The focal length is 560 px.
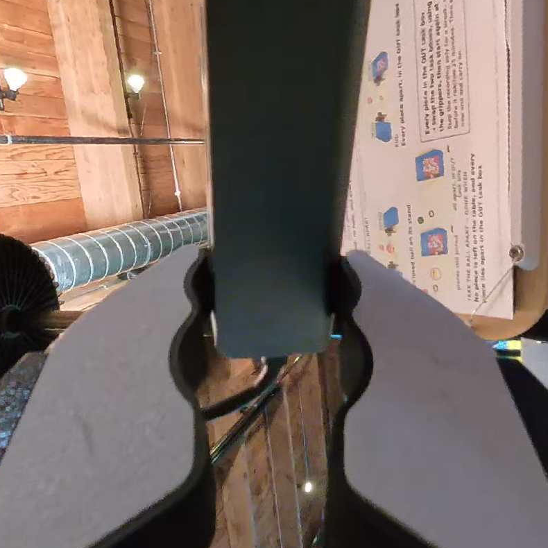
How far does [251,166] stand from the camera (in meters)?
0.10

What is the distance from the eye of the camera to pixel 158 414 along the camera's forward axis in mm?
80

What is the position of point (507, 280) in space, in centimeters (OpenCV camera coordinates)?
(17.6, 0.6, 42.1)

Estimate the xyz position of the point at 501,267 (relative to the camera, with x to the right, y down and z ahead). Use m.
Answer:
(0.173, -0.004, 0.425)

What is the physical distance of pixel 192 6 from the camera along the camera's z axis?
4.64 metres

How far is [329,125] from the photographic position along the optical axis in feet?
0.33

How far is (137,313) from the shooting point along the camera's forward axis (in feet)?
0.34

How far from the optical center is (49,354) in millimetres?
91

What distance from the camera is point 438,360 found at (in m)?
0.09

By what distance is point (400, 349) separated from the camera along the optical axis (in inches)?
3.69

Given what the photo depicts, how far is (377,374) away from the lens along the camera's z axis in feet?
0.29
